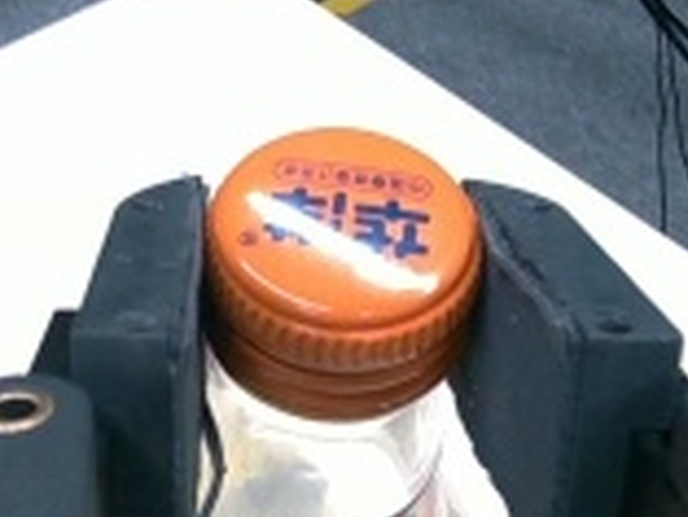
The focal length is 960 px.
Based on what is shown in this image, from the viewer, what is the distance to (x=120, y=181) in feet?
1.67

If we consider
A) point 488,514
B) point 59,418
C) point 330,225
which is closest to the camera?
point 59,418

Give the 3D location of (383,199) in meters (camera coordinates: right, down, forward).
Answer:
(0.004, -0.006, 0.095)

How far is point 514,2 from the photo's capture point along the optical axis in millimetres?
1726

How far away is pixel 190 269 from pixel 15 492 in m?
0.03

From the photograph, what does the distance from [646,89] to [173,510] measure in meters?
1.65

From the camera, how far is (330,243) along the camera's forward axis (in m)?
0.09

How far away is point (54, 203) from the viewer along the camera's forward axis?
49.2 centimetres

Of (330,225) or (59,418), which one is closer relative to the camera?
(59,418)

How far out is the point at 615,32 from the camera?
170.8cm

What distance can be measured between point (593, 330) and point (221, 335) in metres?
0.04

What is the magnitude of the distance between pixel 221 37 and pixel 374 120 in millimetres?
116

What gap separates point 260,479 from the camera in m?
0.10

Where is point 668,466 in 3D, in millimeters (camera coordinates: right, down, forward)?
(24, 16, 76)

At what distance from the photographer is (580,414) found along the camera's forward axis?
0.08 m

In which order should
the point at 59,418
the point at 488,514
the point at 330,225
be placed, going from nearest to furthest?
the point at 59,418 → the point at 330,225 → the point at 488,514

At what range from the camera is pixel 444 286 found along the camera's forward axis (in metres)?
0.09

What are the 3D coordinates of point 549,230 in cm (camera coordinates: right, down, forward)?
(1.9, -0.3, 9.4)

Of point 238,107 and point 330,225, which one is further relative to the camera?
point 238,107

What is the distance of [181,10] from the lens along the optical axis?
0.61m

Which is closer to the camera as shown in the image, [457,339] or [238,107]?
[457,339]

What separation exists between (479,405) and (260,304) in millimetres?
25

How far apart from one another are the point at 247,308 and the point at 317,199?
0.55 inches
